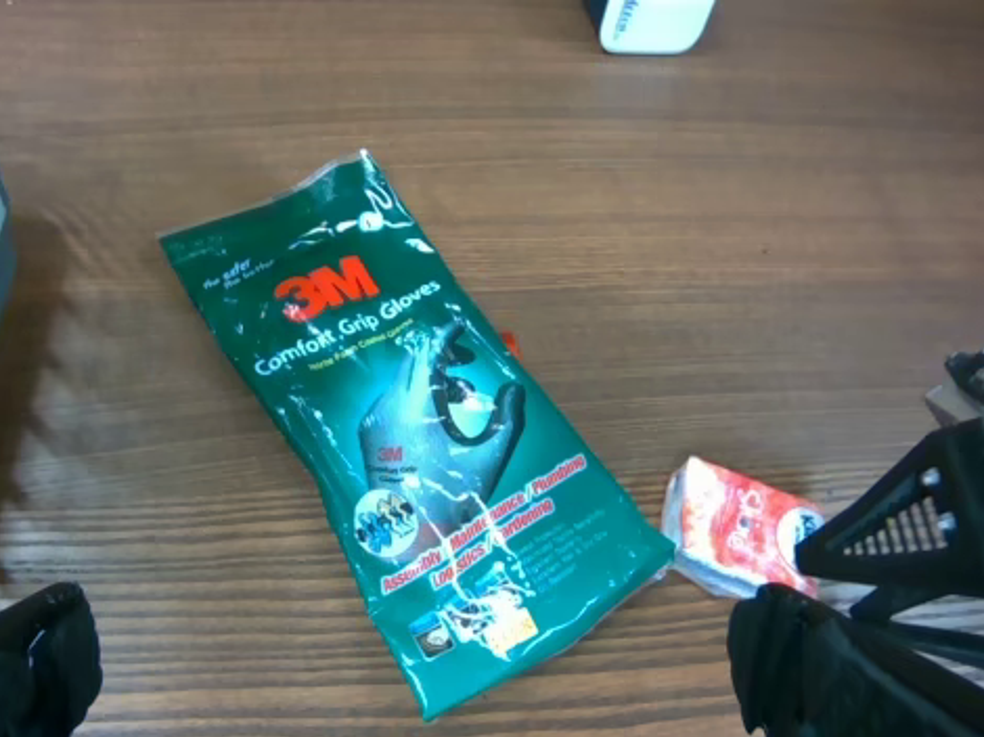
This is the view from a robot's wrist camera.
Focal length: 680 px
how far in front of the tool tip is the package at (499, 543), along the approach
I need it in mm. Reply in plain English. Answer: In the gripper's forward direction, the gap from the tips to the package at (499, 543) measures 178 mm.
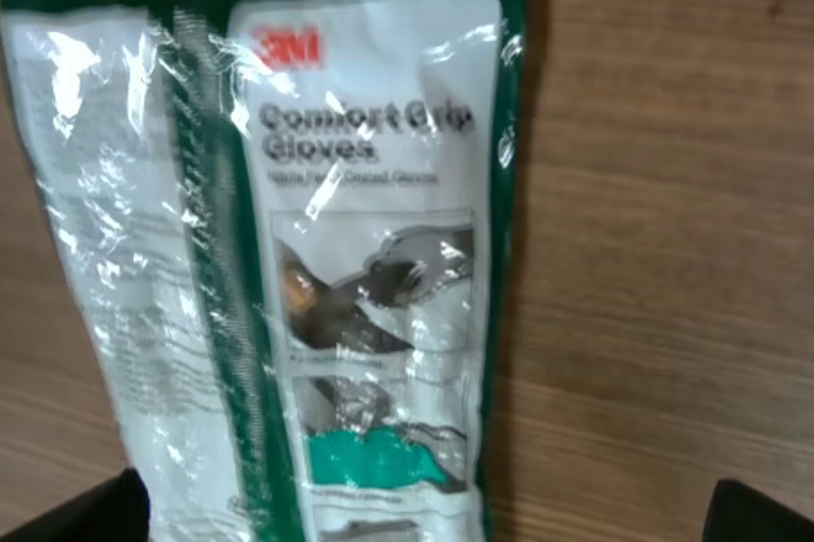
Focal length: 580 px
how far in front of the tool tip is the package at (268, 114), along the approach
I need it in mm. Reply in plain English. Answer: In the gripper's forward direction, the gap from the tips to the package measures 70 mm.
